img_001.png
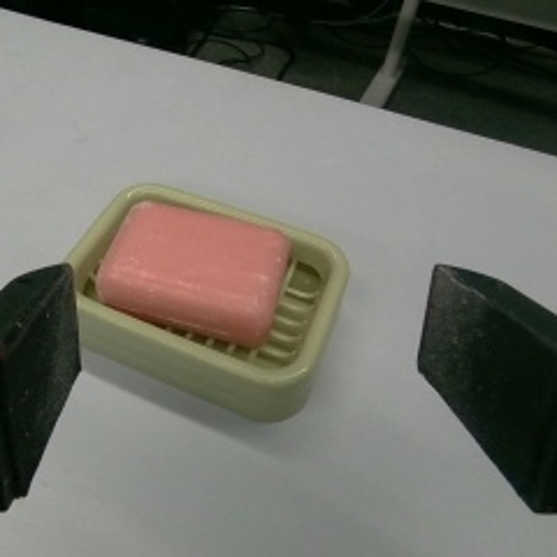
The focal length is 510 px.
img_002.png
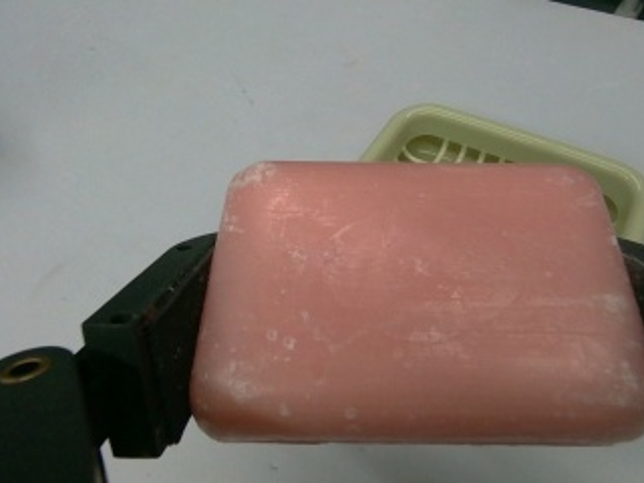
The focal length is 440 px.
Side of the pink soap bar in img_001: left.
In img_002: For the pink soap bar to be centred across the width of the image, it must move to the left.
